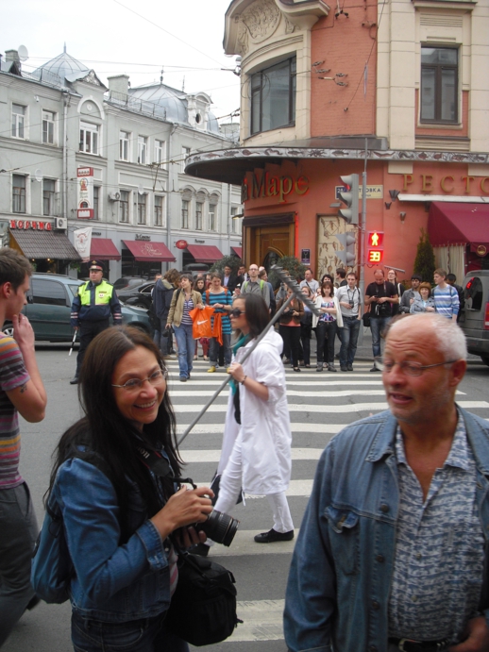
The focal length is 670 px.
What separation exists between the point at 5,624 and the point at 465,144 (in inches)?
747

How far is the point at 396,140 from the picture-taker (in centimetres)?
1892

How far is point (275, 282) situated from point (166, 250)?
87.0 ft

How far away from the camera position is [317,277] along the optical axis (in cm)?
1991

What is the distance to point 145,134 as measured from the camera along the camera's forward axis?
4359 centimetres

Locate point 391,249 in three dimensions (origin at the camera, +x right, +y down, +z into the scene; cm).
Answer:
(420, -219, 1930)

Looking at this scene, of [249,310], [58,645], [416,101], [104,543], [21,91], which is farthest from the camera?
[21,91]

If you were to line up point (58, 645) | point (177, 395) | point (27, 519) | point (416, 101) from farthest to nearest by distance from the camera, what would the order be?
1. point (416, 101)
2. point (177, 395)
3. point (58, 645)
4. point (27, 519)

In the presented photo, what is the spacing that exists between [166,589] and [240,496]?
300 cm

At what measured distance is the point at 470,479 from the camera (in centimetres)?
206

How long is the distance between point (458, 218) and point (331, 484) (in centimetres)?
1760

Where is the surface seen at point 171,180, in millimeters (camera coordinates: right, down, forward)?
(-4987, -9909, 45938)

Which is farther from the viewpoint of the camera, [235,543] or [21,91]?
[21,91]

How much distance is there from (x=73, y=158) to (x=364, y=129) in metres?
23.8

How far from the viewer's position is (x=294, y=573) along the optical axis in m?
2.28

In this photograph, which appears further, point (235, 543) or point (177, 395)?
point (177, 395)

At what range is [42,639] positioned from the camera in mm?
3738

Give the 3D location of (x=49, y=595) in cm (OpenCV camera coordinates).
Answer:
(-64, 89, 221)

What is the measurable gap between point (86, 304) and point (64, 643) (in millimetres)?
7549

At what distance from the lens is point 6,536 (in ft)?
9.82

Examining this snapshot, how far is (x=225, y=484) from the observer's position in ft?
16.1

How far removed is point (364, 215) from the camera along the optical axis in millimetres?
17406

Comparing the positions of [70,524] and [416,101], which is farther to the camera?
[416,101]
